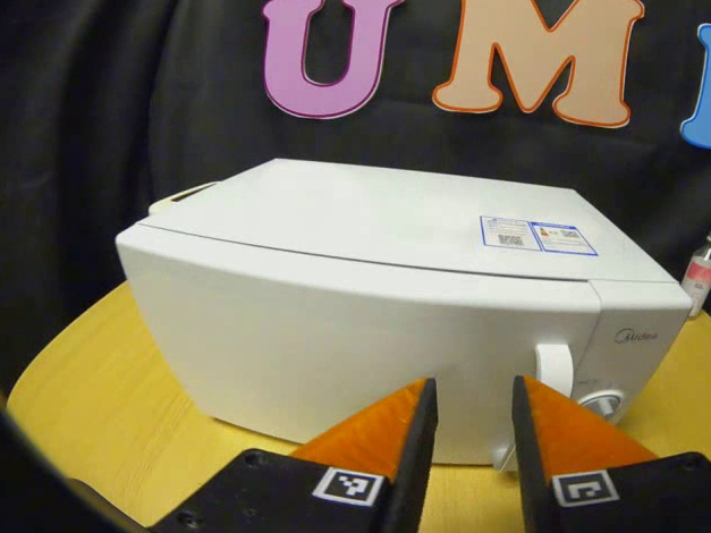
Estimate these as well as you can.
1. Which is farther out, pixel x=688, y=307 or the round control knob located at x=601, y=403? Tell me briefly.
The round control knob located at x=601, y=403 is further.
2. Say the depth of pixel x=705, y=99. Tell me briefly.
Roughly 33.1 cm.
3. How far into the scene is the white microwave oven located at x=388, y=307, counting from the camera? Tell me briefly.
It's 18.0 cm away.
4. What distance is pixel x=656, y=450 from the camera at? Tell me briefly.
Around 24.4 cm.
